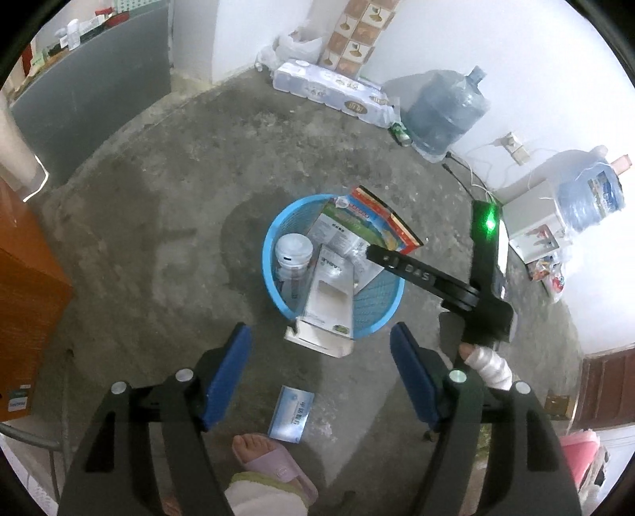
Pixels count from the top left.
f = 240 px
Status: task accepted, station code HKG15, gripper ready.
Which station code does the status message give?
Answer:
HKG15
How far away from the viewer does the small light-blue box near (x=291, y=413) sit? Use centimetres. Round it. Leave out the unit.
Answer:
48
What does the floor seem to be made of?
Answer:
Bare grey concrete or cement
What's the depth of the spot near (x=368, y=222) in this frame? Use centimetres. Round it. Leave out the unit.
Answer:
42
Which is nearer to us in this shot, pixel (x=330, y=361) or pixel (x=389, y=204)?
Answer:
pixel (x=330, y=361)
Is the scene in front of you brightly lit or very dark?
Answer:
Brightly lit
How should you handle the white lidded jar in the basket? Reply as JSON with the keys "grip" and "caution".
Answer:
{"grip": "close gently around the sides of the jar", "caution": "keep it upright and don't lift it by the lid alone"}
I'd like the distance from the camera to the white jar near (x=292, y=254). Use centimetres. Round it. Leave out the unit.
Answer:
42
